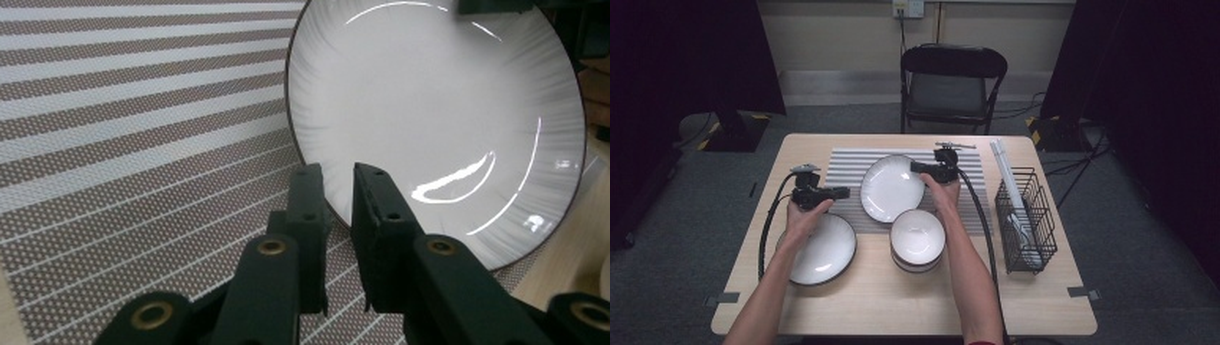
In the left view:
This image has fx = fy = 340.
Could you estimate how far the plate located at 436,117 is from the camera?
About 20 cm

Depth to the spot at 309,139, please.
About 17 cm

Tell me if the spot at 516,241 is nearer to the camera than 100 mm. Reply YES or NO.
NO

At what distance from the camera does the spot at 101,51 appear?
About 19 cm

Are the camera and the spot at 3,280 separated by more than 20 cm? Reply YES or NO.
NO

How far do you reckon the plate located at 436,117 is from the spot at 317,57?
About 8 cm

